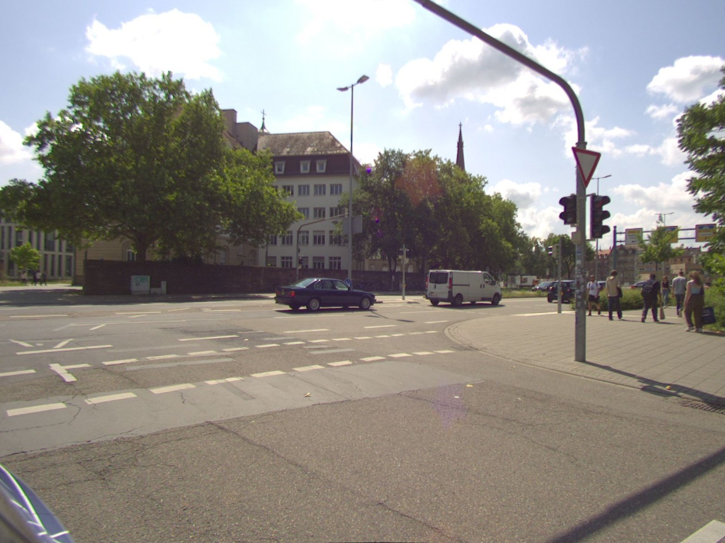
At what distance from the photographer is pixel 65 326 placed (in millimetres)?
14083

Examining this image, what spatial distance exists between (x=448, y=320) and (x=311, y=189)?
148 feet

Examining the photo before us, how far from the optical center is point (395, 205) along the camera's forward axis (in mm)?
52022

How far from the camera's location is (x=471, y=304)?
24867mm

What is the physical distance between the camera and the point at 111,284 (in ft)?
105

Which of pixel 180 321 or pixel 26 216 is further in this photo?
pixel 26 216

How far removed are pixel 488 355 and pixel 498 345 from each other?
1755mm

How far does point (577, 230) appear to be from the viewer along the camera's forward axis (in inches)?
327

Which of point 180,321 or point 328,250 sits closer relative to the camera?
point 180,321

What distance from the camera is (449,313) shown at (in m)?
24.0

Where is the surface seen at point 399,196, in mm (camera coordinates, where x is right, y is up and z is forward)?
(4901, 9525, 59049)

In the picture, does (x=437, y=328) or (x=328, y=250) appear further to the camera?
(x=328, y=250)

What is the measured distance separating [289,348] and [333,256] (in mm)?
51012

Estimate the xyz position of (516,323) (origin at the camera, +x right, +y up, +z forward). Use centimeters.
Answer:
(644, -211, 1854)

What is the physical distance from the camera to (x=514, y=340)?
12.7 m

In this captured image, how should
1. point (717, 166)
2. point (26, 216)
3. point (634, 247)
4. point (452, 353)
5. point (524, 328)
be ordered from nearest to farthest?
point (452, 353)
point (524, 328)
point (717, 166)
point (26, 216)
point (634, 247)

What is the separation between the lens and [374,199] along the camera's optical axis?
178 ft

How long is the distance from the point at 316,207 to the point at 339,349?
53.0 metres

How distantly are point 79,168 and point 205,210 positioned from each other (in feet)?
29.5

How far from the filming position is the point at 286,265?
6308cm

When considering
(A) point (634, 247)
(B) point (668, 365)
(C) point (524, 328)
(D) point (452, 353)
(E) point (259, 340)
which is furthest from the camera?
(A) point (634, 247)

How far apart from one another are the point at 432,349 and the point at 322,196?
52.8 m

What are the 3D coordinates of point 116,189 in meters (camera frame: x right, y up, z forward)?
(-15.34, 5.00, 28.91)
